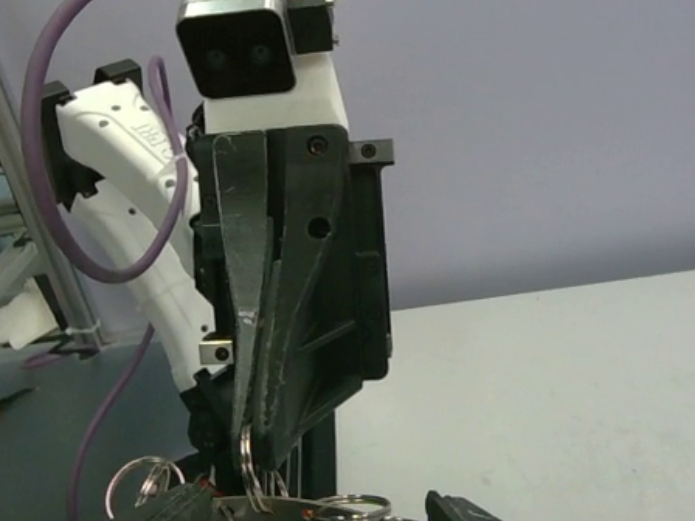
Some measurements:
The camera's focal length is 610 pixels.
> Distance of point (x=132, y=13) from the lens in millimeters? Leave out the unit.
644
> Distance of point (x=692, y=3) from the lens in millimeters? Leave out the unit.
672
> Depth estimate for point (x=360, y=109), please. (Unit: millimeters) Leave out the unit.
719
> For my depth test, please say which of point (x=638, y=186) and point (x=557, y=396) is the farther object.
point (x=638, y=186)
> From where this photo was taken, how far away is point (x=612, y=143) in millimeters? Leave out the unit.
758
